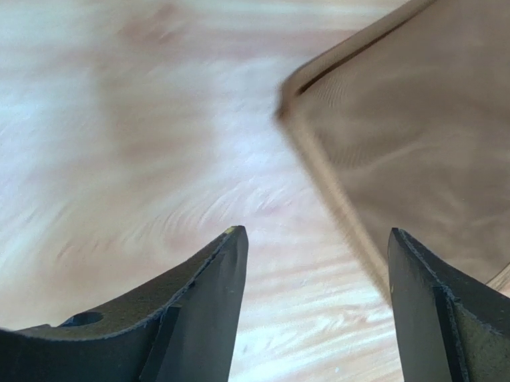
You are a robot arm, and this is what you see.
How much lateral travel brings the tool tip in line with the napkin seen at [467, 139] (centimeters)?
right: 10.5
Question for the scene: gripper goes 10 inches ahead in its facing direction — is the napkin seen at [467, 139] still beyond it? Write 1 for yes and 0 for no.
0
